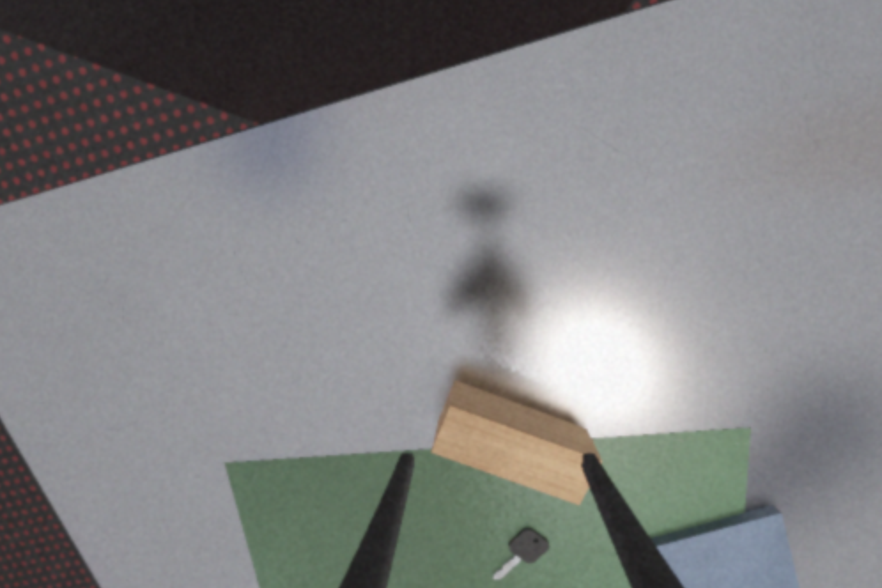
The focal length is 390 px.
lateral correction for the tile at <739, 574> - right
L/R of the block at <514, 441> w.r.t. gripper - right
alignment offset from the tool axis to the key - 29 mm right and 146 mm down
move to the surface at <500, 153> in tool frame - 6 mm right, 128 mm up and 103 mm forward
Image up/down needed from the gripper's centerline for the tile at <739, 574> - down
